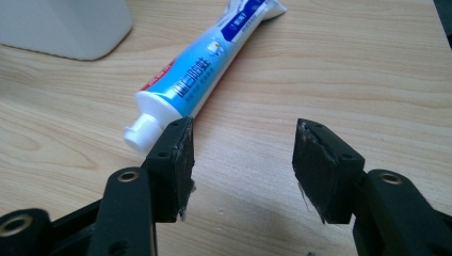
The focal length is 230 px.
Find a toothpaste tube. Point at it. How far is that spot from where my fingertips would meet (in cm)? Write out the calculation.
Where the fingertips would meet: pixel (243, 141), depth ≈ 11.2 cm
Toothpaste tube: pixel (172, 97), depth ≈ 13.2 cm
Ahead = object depth − fingertip depth = 13.2 − 11.2 = 2.0 cm
Right of the fingertips ≈ -3.9 cm
Down from the fingertips ≈ -2.4 cm
Distance = √(ahead² + right² + down²) = √(2.0² + (-3.9)² + (-2.4)²) = 5.0 cm
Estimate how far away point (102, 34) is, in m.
0.20
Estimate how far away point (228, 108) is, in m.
0.17
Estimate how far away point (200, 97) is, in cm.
14.6
